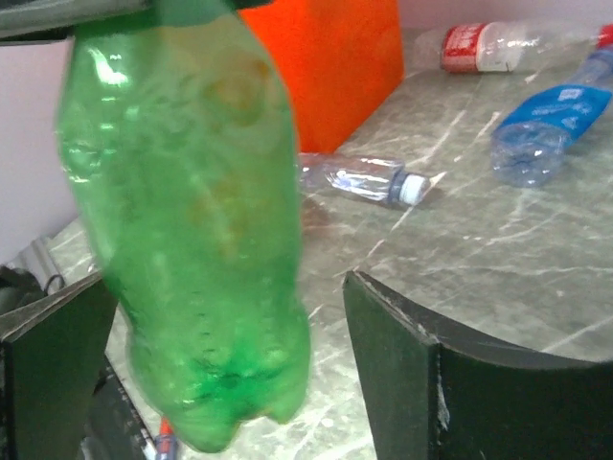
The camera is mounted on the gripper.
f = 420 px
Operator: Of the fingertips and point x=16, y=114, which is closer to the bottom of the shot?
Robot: the fingertips
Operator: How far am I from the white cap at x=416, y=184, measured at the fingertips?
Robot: 353 mm
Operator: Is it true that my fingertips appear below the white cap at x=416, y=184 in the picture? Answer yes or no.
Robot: yes
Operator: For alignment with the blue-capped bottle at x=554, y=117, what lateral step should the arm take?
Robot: right 312 mm
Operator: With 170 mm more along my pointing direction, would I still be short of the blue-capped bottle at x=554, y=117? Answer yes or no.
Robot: yes
